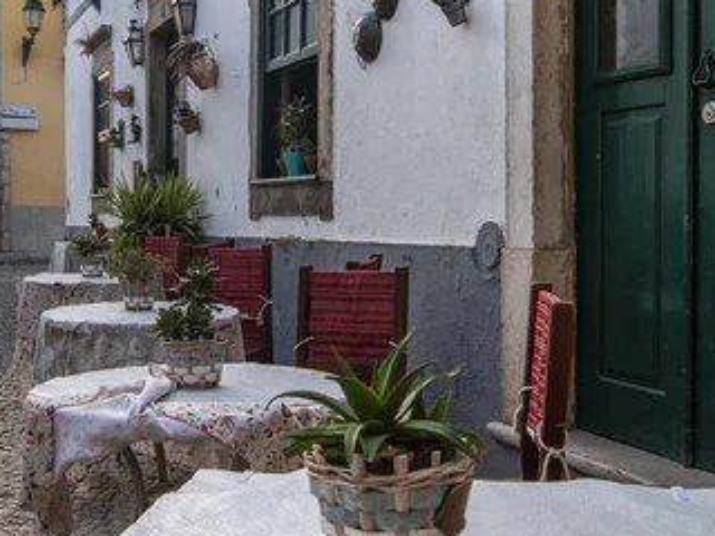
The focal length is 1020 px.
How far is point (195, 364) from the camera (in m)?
2.971
